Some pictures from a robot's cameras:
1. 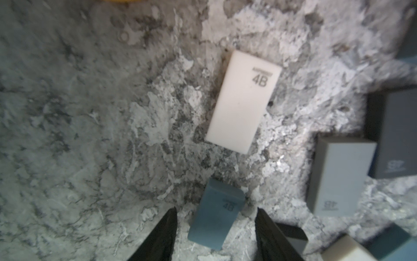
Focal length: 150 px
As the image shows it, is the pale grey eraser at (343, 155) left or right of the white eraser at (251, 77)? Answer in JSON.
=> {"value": "right"}
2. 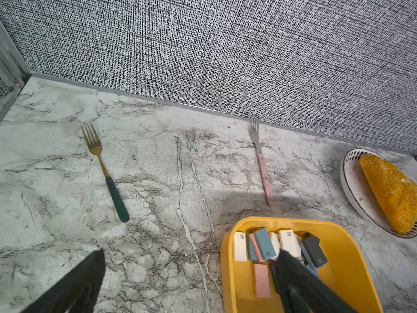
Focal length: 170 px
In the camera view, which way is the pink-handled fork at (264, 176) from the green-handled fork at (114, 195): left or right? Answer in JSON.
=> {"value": "right"}
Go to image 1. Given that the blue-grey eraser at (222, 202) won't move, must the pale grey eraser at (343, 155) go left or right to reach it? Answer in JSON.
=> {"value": "left"}
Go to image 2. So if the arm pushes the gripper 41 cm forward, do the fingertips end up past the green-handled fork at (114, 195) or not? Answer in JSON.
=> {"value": true}
